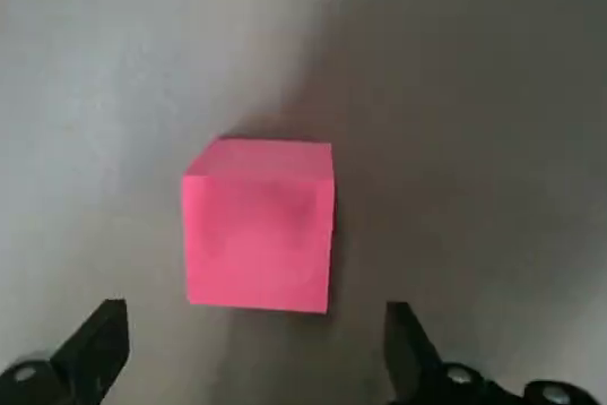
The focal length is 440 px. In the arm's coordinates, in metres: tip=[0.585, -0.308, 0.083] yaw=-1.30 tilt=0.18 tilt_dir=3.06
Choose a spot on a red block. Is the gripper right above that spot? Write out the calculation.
Red block: at (259, 224)
Spot straight below the gripper: (266, 274)
Offset right in the image ≈ -0.003 m
Offset up in the image ≈ 0.023 m
Image right, in the arm's axes = (cos(yaw), sin(yaw)) = (cos(-1.30), sin(-1.30)) = (0.267, -0.964)
Image up, in the arm's axes = (-sin(yaw), cos(yaw)) = (0.964, 0.267)
Move = offset right × image right + offset up × image up = -0.003 × (0.267, -0.964) + 0.023 × (0.964, 0.267) = (0.021, 0.009) m
New position = tip + move = (0.585, -0.308) + (0.021, 0.009) = (0.606, -0.299) m
Distance to move = √(0.021² + 0.009²) = 0.023 m
Lined up (within 0.02 m)? 0.023 ≥ 0.02, so no
